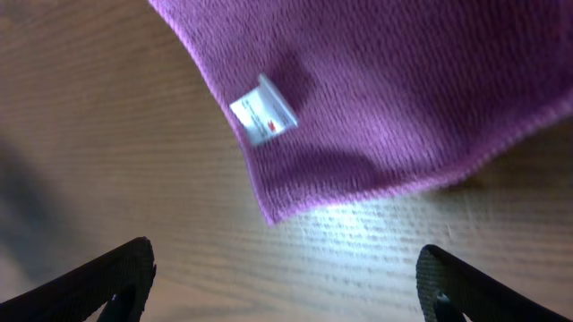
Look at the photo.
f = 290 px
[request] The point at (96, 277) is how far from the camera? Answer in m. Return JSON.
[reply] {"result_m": 0.069}
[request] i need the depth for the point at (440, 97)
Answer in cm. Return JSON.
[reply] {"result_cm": 9.3}
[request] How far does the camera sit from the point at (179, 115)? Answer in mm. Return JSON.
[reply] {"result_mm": 141}
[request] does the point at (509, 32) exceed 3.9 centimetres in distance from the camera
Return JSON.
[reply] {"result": true}
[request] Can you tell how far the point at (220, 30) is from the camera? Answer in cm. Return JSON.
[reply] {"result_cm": 11.3}
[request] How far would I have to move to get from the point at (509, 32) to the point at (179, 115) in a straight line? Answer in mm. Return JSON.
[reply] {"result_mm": 131}
